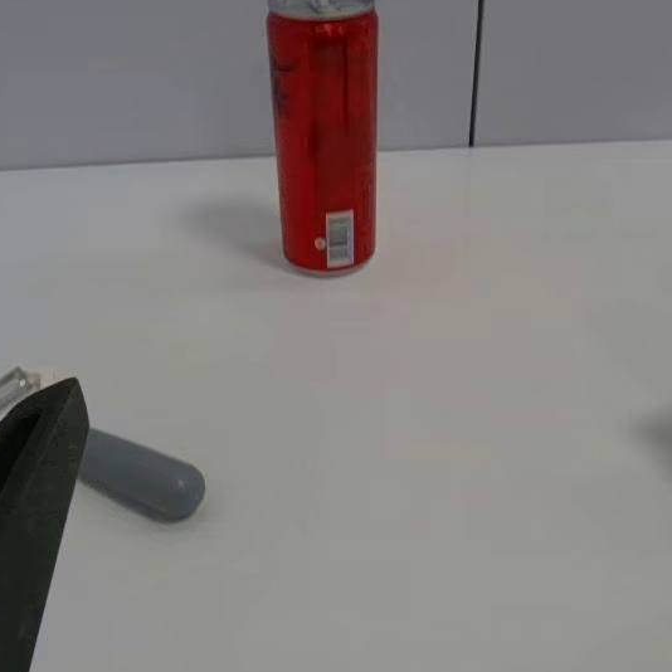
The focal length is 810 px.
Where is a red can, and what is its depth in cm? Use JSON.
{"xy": [321, 15], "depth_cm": 39.4}
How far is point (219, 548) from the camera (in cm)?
33.5
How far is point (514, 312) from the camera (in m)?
0.456
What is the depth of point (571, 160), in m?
0.604
